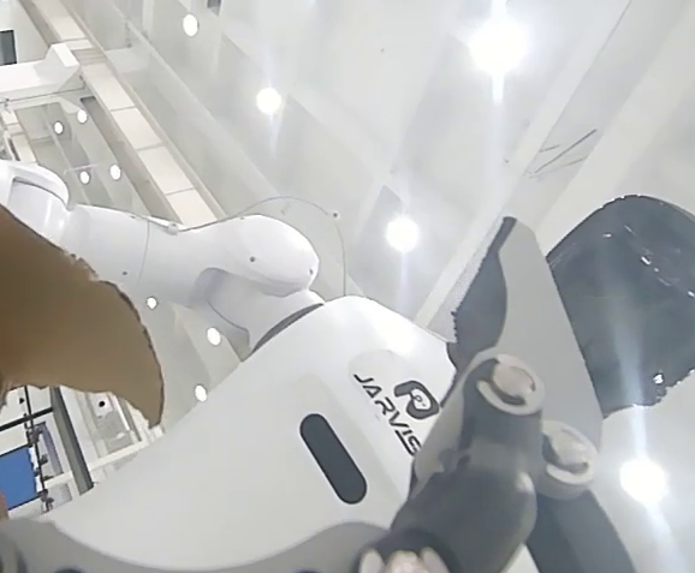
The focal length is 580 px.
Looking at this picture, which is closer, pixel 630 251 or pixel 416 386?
pixel 416 386

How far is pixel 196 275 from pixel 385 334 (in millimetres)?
211

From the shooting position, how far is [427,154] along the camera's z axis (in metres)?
5.083

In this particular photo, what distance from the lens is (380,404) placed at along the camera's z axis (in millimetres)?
471

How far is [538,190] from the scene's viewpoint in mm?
4725

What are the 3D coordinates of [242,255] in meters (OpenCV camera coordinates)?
(-0.110, -0.032, 0.616)

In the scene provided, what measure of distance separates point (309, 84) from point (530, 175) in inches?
83.28

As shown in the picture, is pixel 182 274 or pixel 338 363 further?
pixel 182 274

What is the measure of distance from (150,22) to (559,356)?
729.9 centimetres

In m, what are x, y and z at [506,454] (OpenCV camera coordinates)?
(0.019, 0.021, 0.084)

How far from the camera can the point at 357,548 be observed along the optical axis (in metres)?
0.068

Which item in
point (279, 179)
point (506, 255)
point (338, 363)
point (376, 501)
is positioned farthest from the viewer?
point (279, 179)

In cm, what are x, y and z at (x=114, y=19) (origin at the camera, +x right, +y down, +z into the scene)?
(-288.5, -339.9, 657.7)

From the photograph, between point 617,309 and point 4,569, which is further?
point 617,309

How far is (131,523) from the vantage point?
0.455 m

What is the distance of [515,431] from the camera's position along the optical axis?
0.285 ft

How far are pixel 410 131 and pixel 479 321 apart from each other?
16.913 ft

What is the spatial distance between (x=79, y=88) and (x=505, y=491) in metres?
7.714

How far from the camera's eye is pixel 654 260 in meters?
0.582

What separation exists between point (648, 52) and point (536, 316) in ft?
14.615

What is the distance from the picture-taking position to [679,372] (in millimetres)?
587

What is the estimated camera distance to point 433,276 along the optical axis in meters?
5.526

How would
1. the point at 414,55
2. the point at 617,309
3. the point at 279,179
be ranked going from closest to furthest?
the point at 617,309 < the point at 414,55 < the point at 279,179
